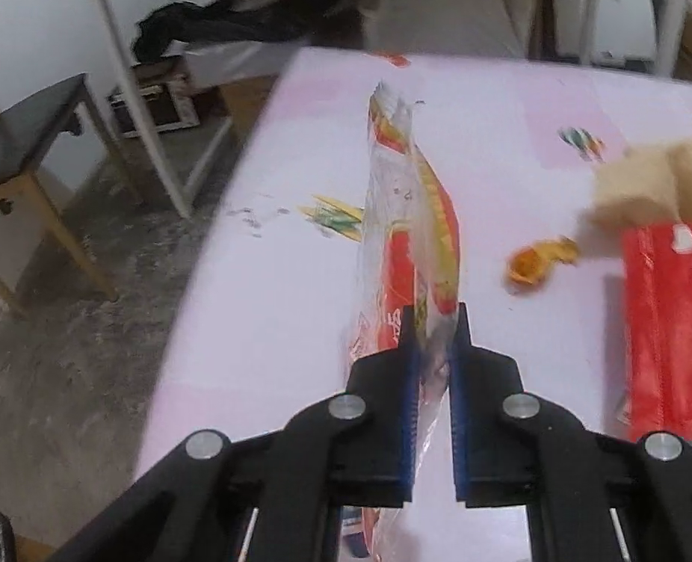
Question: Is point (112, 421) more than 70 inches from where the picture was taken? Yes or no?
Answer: No.

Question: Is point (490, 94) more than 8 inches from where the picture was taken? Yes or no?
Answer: Yes.

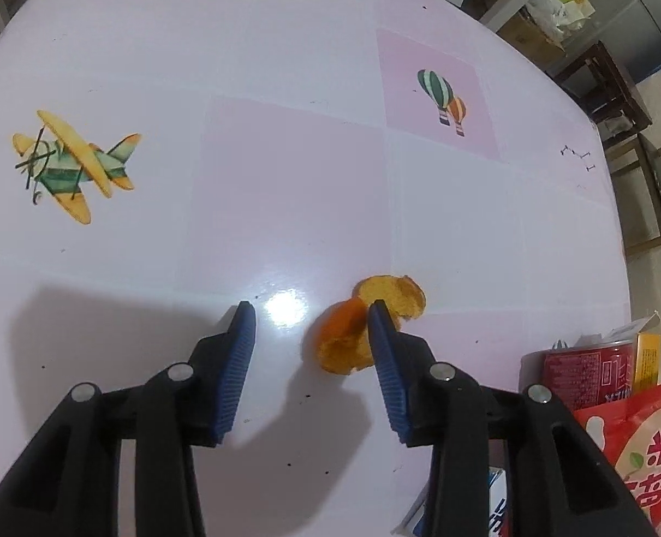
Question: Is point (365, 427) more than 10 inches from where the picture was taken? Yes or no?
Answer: No.

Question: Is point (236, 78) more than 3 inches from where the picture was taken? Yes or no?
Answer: Yes.

